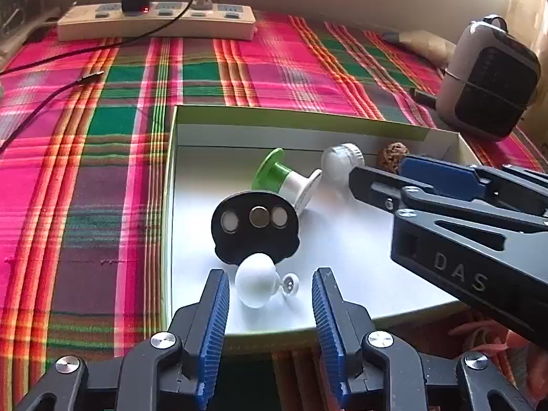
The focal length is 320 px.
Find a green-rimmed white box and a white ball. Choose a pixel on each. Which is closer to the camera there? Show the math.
Green-rimmed white box: pixel (217, 145), depth ≈ 22.4 cm
White ball: pixel (256, 280), depth ≈ 14.1 cm
Comparison: 14.1 < 22.4
Closer to the camera: white ball
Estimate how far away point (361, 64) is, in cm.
39.5
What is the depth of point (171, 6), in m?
0.357
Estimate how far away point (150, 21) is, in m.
0.325
